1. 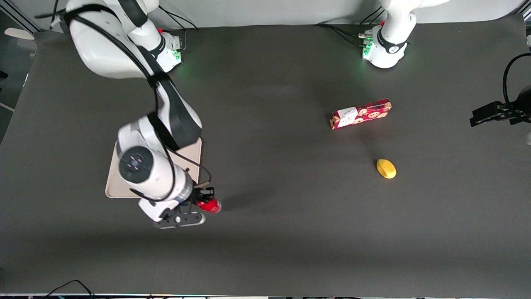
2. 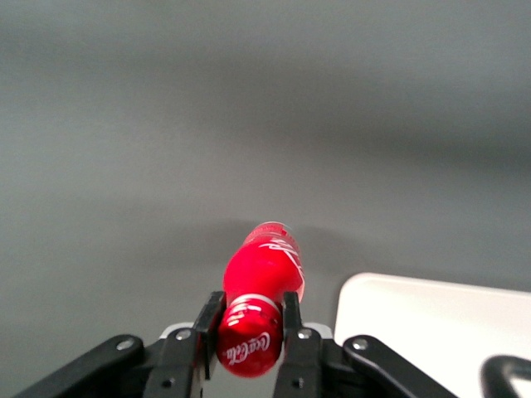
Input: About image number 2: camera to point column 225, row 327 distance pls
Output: The depth is 12.9 centimetres.
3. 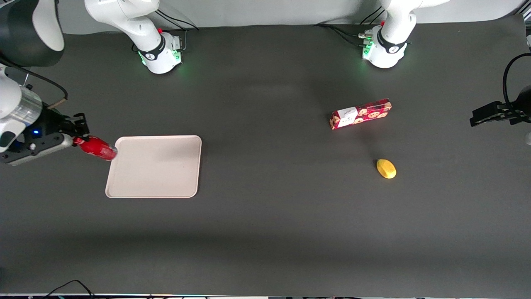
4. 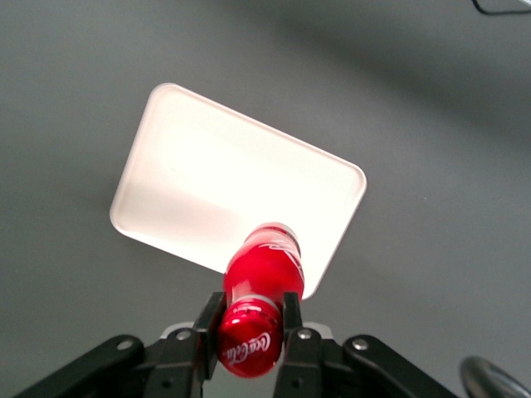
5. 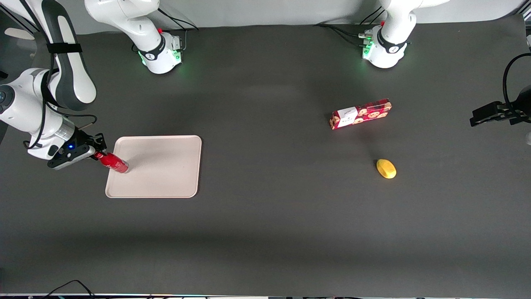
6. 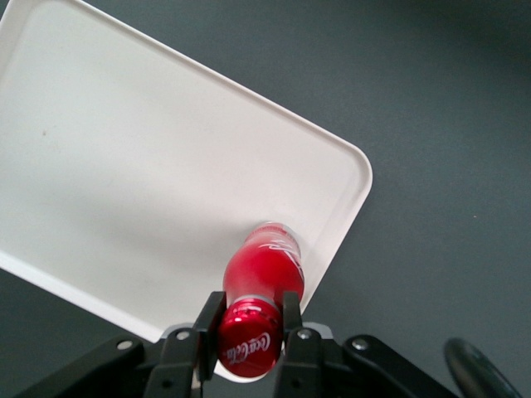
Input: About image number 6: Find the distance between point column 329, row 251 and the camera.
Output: 31.7 centimetres, roughly.
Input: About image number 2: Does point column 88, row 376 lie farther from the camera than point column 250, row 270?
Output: No.
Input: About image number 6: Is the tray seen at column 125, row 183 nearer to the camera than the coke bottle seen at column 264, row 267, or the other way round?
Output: The coke bottle is in front.
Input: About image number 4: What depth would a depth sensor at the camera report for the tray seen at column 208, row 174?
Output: I'd estimate 53.4 centimetres.
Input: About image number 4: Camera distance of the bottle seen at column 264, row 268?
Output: The depth is 17.0 centimetres.
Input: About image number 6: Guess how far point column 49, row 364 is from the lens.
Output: Depth: 32.0 centimetres.
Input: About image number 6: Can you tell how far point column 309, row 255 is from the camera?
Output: Somewhere near 31.7 centimetres.
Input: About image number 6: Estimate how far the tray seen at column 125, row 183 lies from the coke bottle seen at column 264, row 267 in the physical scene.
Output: About 19.9 centimetres, straight-line.
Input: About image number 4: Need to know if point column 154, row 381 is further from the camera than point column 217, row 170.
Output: No.
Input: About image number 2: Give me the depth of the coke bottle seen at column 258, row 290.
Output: Depth: 15.2 centimetres.
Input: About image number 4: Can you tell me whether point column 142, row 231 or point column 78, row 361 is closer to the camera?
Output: Looks like point column 78, row 361.
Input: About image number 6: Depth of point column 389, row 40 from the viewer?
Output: It's about 30.4 centimetres away.
